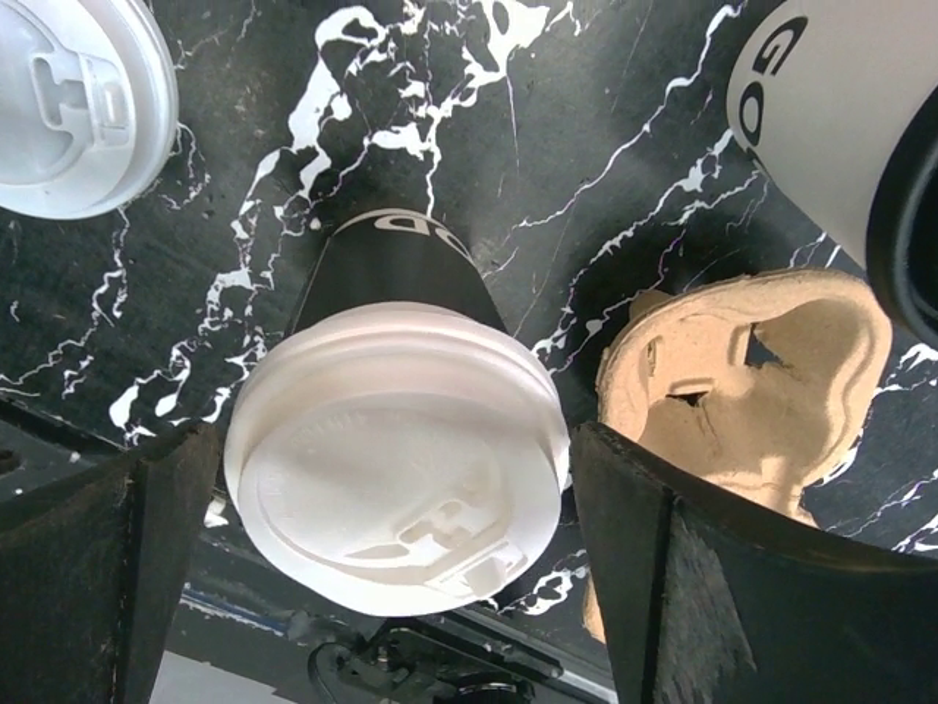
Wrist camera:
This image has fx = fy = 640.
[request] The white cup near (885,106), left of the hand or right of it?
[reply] Pretty sure it's right.
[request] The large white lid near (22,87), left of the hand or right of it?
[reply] Pretty sure it's left.
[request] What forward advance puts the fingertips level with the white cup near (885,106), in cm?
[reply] Roughly 4.5 cm ahead of the tips.
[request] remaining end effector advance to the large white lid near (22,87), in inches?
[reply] 4.2 in ahead.
